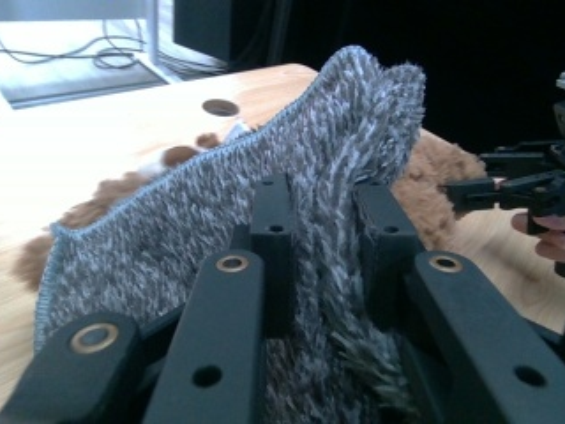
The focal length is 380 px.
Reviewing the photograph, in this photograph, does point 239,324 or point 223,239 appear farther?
point 223,239

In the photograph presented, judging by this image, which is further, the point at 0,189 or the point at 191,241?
the point at 0,189

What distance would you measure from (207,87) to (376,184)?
496 millimetres

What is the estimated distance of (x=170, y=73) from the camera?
6.423ft

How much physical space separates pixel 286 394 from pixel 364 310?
27mm

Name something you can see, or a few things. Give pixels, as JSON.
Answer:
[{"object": "grey fuzzy cloth", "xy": [272, 166]}]

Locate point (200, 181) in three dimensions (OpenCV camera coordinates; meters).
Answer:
(-0.031, -0.012, 0.146)

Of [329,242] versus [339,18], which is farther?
[339,18]

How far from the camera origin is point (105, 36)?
2.084m

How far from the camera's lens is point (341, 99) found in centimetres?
13.1

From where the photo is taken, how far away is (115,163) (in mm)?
381

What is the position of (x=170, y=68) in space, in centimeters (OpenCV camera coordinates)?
(-58.1, -74.9, 200.7)

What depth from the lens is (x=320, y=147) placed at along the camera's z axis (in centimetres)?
12.2

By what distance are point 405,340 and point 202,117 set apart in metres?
0.447

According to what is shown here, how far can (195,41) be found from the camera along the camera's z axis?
1.929 m

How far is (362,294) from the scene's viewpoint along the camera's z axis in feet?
0.288

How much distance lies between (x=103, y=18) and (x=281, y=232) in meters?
2.089

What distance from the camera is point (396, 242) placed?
0.266ft
